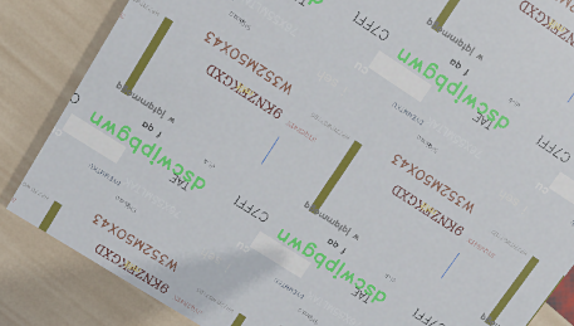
* **the book near x=418, y=78 camera range (inches):** 6.1
* **the spot at x=161, y=103 camera range (inches):** 6.4
* **the spot at x=283, y=203 camera range (inches):** 6.5
* **the spot at x=226, y=54 camera range (inches):** 6.3
* **the spot at x=88, y=209 camera range (inches):** 6.8
* **the spot at x=544, y=290 camera range (inches):** 6.4
* **3D dist the book near x=418, y=78 to the spot at x=62, y=125 (inches):** 3.7
